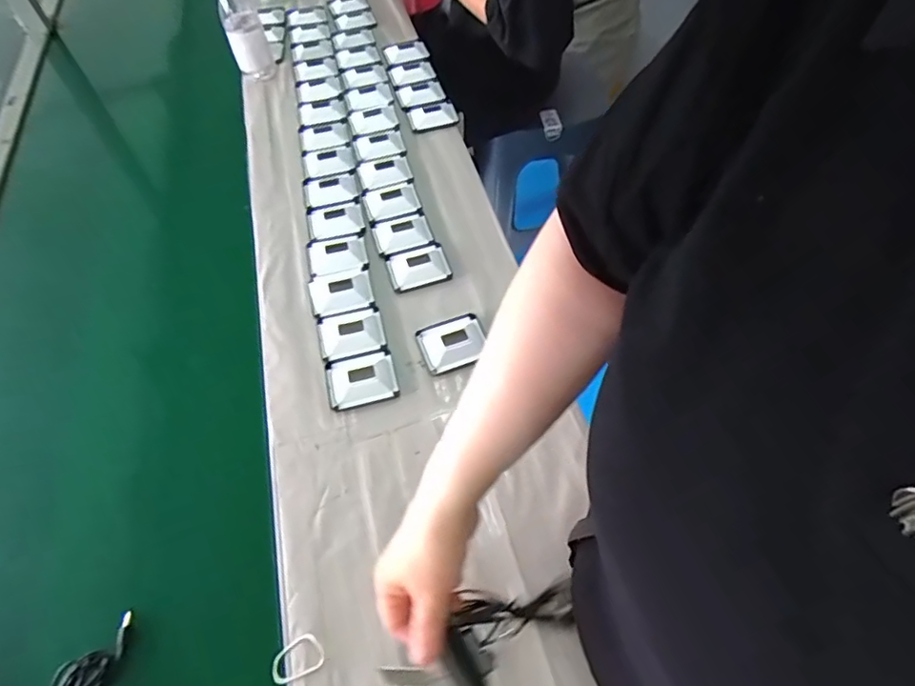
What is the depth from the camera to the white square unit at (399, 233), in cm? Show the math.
Edge pixels: (375, 241), (429, 227)
Physical span across the line of sight ≈ 7.9 cm
Apparent span = sqrt((429 - 375)^2 + (241 - 227)^2) = 56 px
Focal length ≈ 570 px
Depth = focal length * physical span / apparent span = 570 * 7.9 / 56 = 80.4 cm
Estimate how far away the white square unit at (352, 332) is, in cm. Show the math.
Edge pixels: (319, 343), (383, 327)
Physical span across the line of sight ≈ 8.1 cm
Apparent span = sqrt((383 - 319)^2 + (343 - 327)^2) = 66 px
Depth = focal length * physical span / apparent span = 570 * 8.1 / 66 = 70.0 cm
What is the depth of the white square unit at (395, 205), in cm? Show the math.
Edge pixels: (365, 209), (417, 196)
Physical span across the line of sight ≈ 8.0 cm
Apparent span = sqrt((417 - 365)^2 + (209 - 196)^2) = 54 px
Depth = focal length * physical span / apparent span = 570 * 8.0 / 54 = 84.4 cm
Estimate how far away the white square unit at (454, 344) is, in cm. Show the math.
Edge pixels: (422, 355), (483, 332)
Physical span across the line of sight ≈ 7.9 cm
Apparent span = sqrt((483 - 422)^2 + (355 - 332)^2) = 65 px
Depth = focal length * physical span / apparent span = 570 * 7.9 / 65 = 69.3 cm
